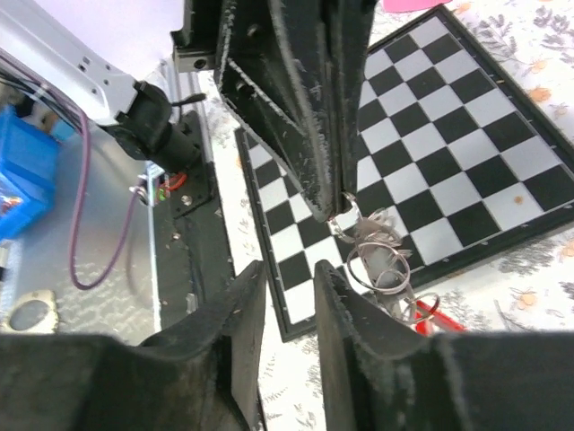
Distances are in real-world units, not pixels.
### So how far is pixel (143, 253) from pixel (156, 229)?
0.04 m

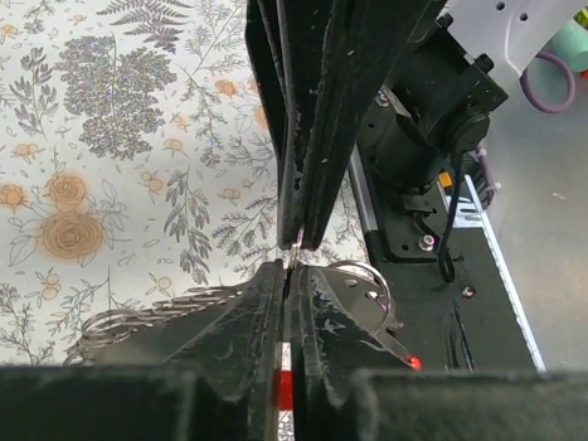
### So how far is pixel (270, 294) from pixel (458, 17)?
0.35 m

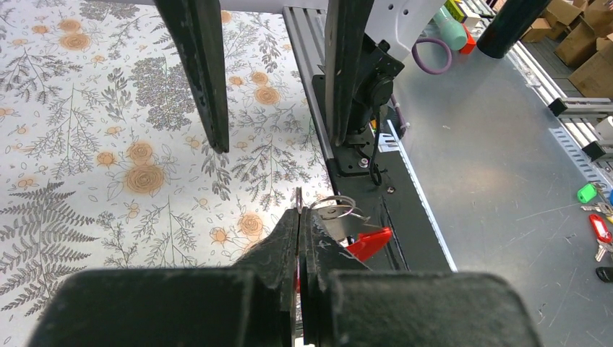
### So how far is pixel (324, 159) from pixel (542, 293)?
0.34 m

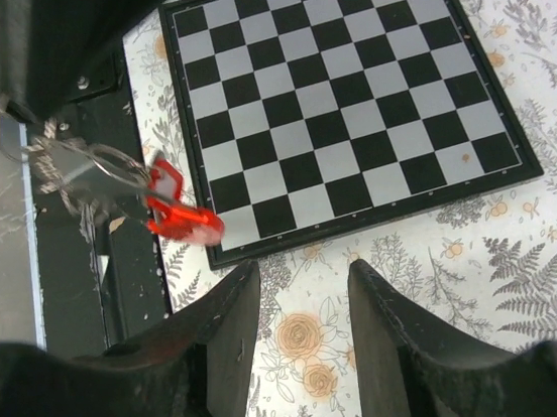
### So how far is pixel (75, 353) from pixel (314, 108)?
0.33 m

